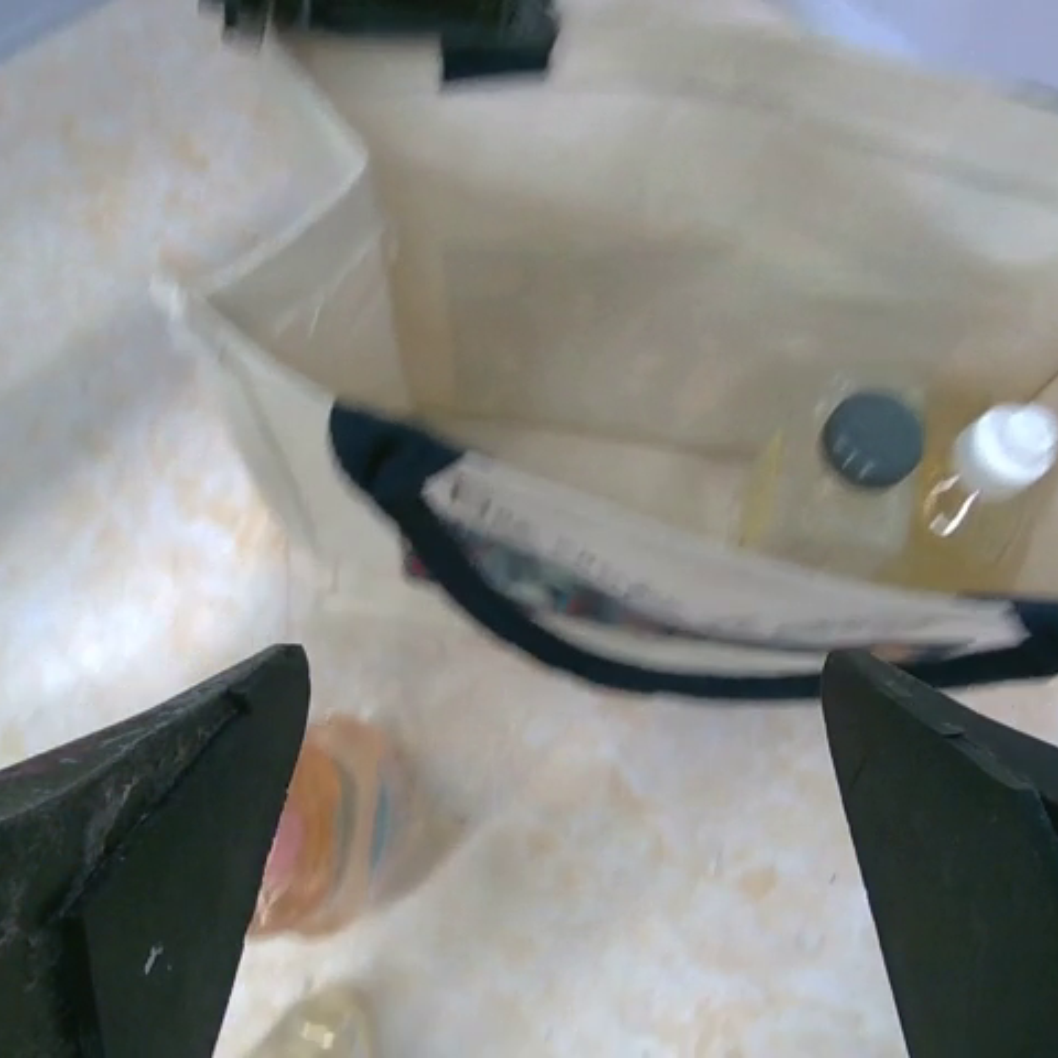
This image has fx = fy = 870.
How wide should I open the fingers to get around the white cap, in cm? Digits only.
3.9

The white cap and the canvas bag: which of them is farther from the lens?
canvas bag

